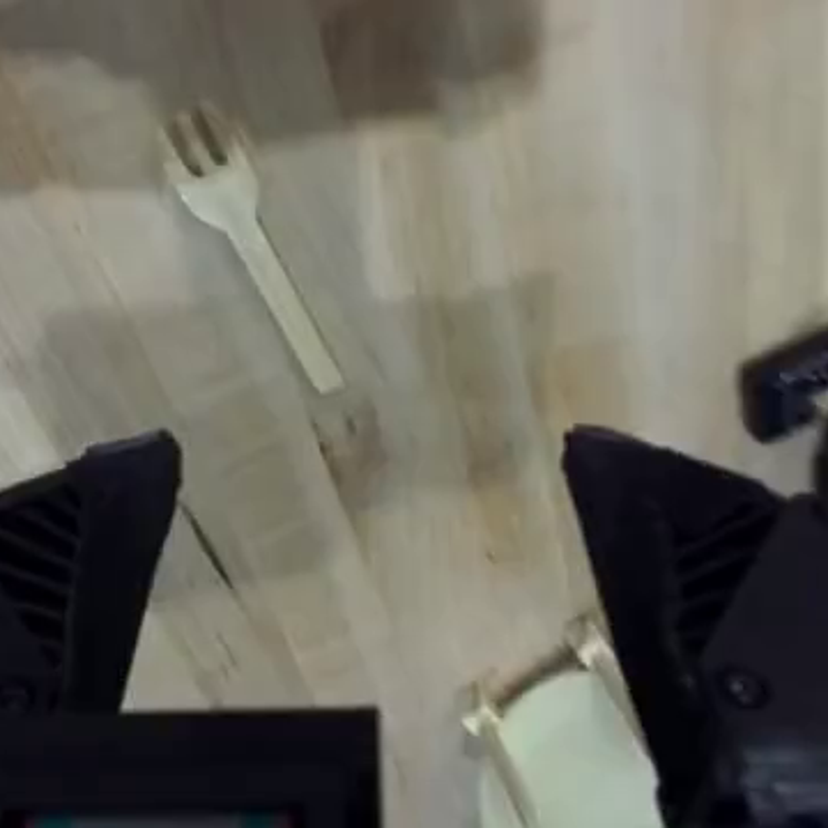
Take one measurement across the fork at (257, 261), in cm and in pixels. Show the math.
Actual span ≈ 11.2 cm
Opposite edges: (184, 114), (323, 392)
Span in the image = √((323 - 184)² + (392 - 114)²) = 311 px
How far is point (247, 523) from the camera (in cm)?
34.7
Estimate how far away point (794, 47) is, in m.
0.305
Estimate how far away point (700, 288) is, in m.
0.346
